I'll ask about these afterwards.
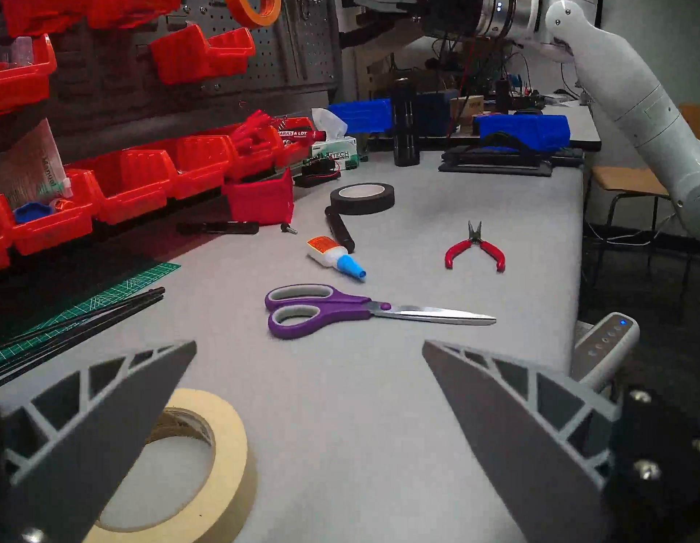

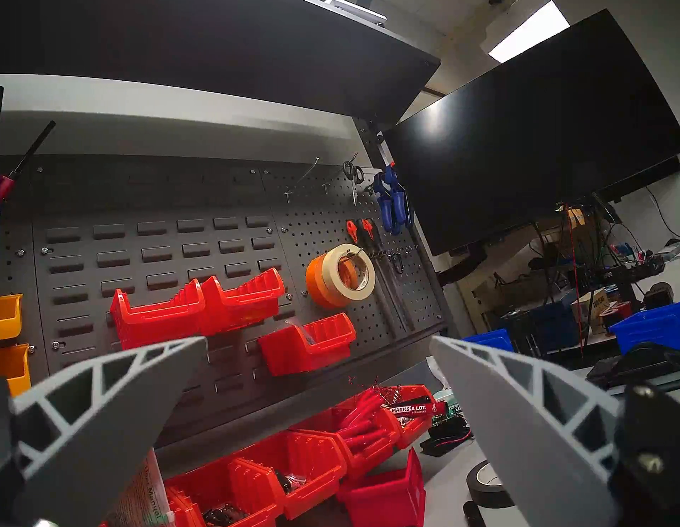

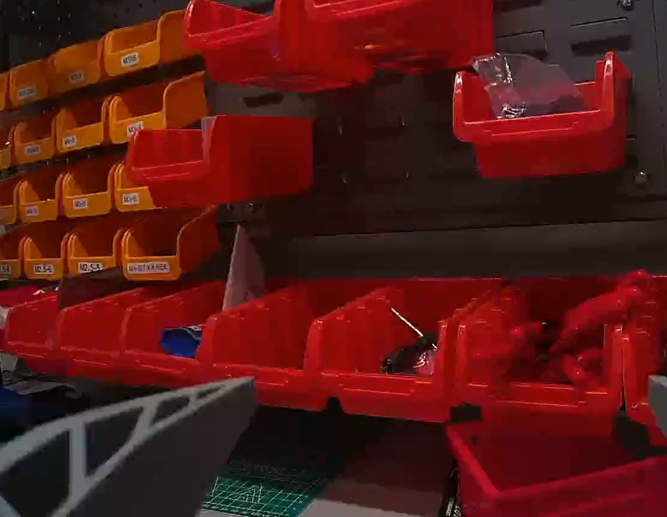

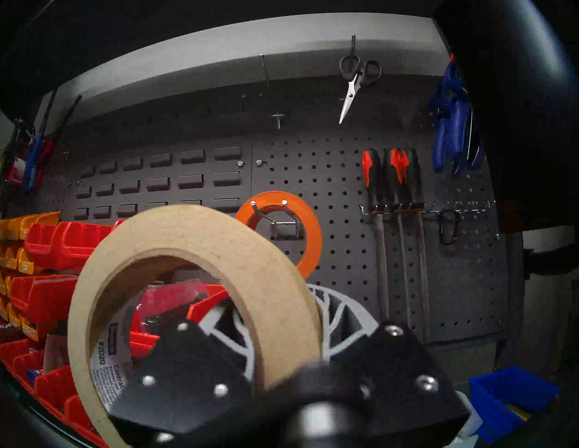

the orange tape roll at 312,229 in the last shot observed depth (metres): 0.261
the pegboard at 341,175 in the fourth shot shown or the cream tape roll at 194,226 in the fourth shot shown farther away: pegboard
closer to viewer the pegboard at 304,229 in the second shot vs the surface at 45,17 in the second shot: surface at 45,17 in the second shot
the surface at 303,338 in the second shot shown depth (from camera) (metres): 0.523
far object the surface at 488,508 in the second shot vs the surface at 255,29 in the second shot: surface at 255,29 in the second shot
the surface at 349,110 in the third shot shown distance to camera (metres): 0.603
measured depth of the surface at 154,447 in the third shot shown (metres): 0.086
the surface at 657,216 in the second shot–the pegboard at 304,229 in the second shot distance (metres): 2.158
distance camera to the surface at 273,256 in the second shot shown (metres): 0.732
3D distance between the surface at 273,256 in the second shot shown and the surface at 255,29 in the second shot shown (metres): 0.471
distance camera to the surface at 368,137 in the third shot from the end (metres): 1.127
